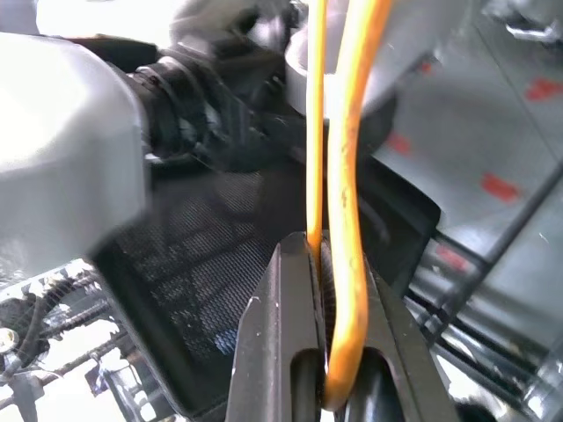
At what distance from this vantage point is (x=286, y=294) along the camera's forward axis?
7.0cm

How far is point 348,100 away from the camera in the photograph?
0.201 ft

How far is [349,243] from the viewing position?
6.2cm

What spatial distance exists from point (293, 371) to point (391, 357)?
17mm

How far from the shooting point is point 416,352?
6.2cm

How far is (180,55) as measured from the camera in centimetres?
18.1

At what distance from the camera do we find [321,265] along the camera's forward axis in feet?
0.27

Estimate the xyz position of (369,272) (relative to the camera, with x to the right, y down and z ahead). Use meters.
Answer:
(0.020, 0.013, 0.075)

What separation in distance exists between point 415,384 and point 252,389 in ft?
0.09

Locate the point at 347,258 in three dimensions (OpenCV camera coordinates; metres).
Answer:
(0.012, 0.009, 0.061)

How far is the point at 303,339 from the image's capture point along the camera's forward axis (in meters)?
0.06

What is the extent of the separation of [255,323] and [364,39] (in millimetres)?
55

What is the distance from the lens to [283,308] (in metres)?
0.07

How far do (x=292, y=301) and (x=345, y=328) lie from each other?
0.01 metres

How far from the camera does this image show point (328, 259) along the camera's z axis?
80 mm

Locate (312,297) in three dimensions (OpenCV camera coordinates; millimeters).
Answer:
(7, 18, 70)
